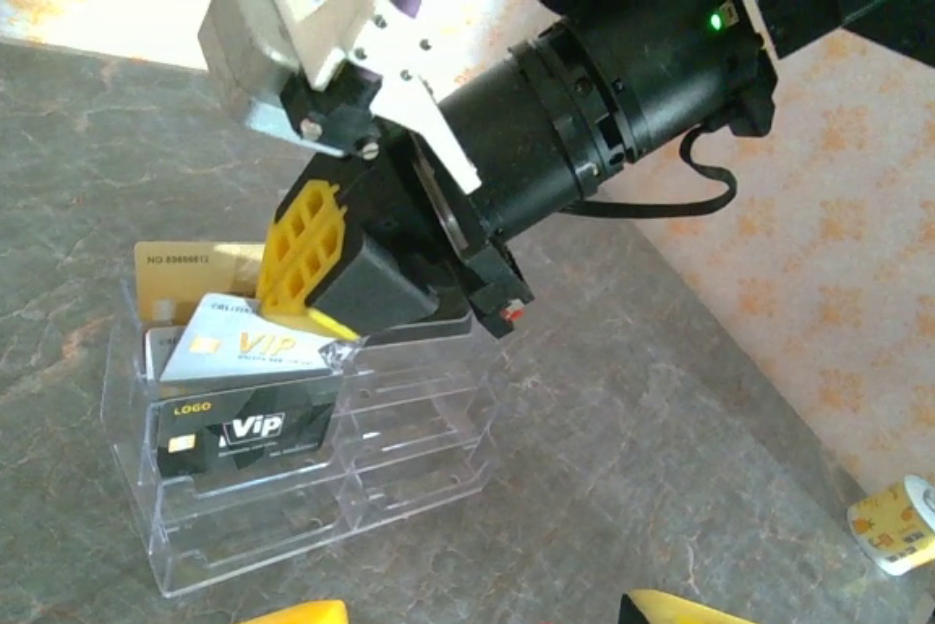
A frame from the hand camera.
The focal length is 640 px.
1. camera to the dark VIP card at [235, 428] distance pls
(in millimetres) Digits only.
293
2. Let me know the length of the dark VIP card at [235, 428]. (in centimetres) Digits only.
8.3
